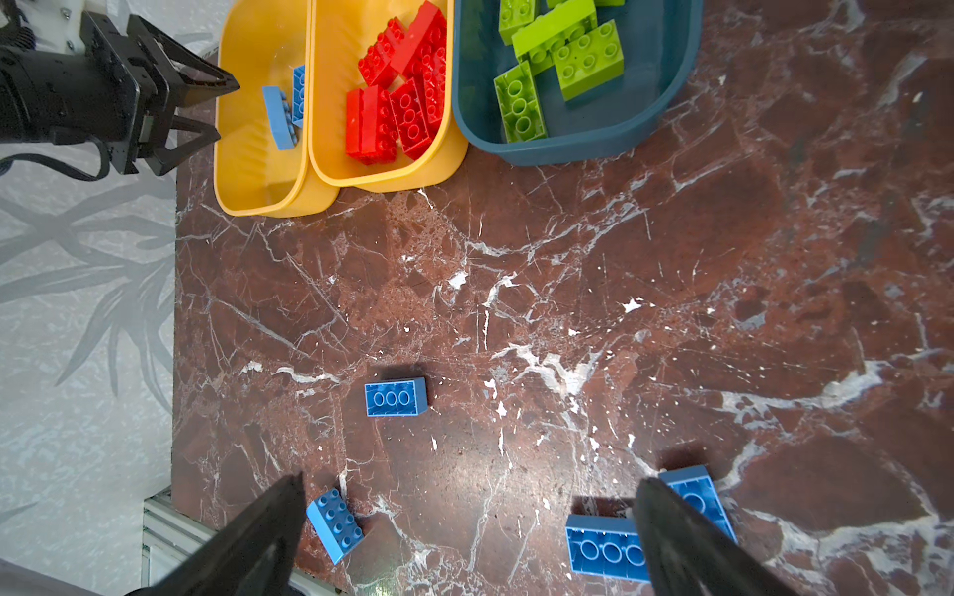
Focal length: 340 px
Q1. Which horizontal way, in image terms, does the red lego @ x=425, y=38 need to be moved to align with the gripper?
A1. Right

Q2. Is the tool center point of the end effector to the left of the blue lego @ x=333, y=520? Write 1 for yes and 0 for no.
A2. 0

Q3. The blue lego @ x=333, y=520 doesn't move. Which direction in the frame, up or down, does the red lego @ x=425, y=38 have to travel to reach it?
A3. Down

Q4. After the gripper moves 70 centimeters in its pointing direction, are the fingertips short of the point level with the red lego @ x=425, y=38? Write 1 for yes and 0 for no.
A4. 0

